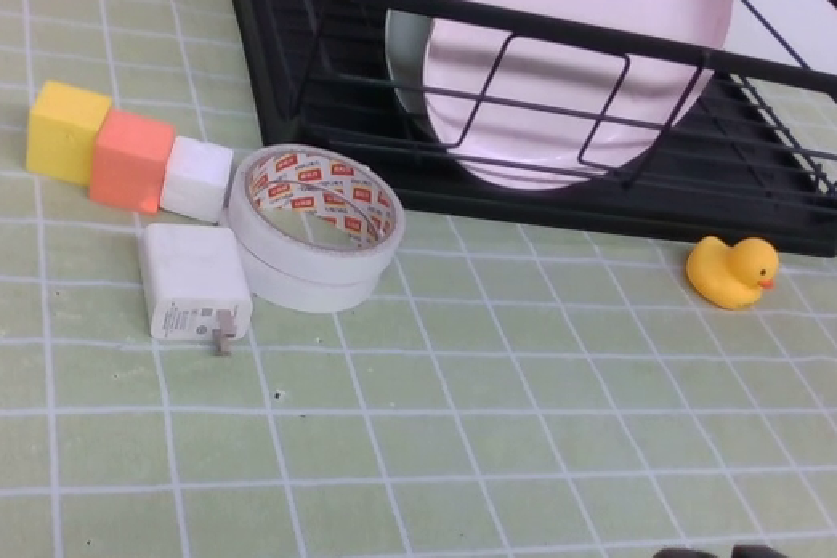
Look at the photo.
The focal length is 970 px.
Claim one says the yellow duck is the smaller object; claim two says the tape roll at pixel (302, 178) is the smaller object. Which is right, claim one or claim two? Return JSON.
Answer: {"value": "claim one"}
Were the wrist camera rolled upside down about its lens axis, would the yellow duck show up to the left or right of the white charger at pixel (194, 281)? Return JSON.
Answer: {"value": "left"}
With y measured upward from the image's bottom edge, is the y of the yellow duck less than the y of the tape roll? Return JSON.
Answer: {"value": "yes"}
Which way does the tape roll slide in the picture if it's pulled toward the yellow duck, left or right? Return JSON.
Answer: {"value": "right"}
Zoomed in at the bottom of this image and scrolling up, which of the tape roll or the yellow duck comes into view first? Return JSON.
Answer: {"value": "the yellow duck"}
From one position equally far from both, which of the tape roll or the yellow duck would still fit entirely in the frame at a tighter zoom? Return JSON.
Answer: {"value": "the yellow duck"}
